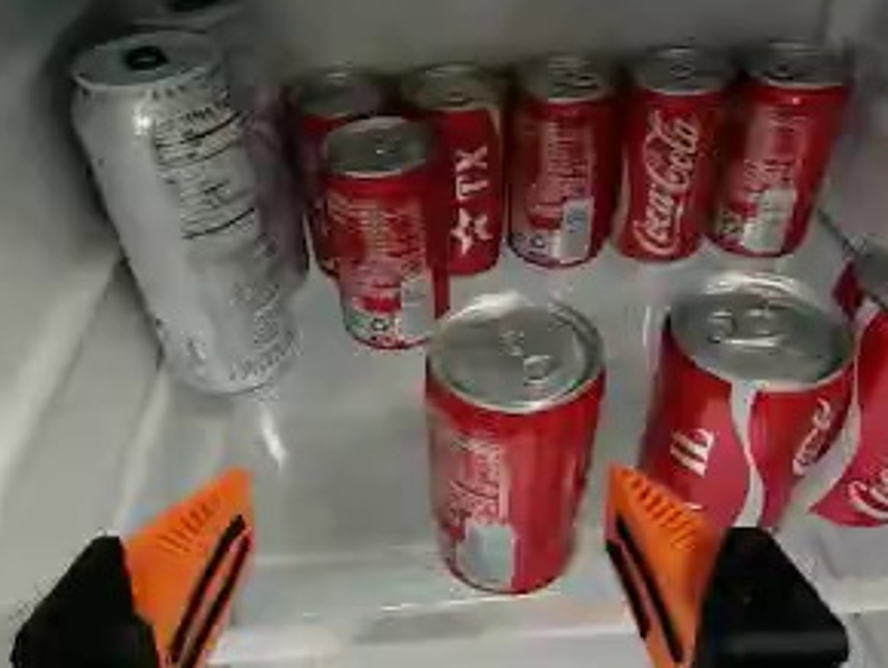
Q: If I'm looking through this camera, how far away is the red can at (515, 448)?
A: 8.6 in.
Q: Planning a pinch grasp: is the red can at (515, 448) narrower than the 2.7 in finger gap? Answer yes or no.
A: yes
